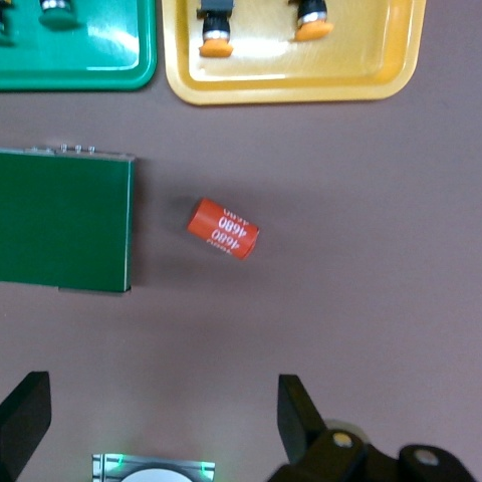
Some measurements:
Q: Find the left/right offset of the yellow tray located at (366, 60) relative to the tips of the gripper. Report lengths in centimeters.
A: 20.6 to the right
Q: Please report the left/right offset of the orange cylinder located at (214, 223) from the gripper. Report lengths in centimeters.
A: 3.8 to the right
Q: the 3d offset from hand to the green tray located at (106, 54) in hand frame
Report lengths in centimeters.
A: 8.3 to the left / 23.7 up / 29.8 forward
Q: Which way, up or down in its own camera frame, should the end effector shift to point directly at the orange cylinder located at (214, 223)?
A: up
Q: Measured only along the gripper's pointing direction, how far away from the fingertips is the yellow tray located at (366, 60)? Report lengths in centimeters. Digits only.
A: 29.3
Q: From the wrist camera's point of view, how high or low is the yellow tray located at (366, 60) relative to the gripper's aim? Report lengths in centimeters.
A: 23.0 up
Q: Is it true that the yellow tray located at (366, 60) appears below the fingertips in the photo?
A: no
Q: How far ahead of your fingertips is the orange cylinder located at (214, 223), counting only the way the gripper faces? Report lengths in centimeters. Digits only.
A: 29.5
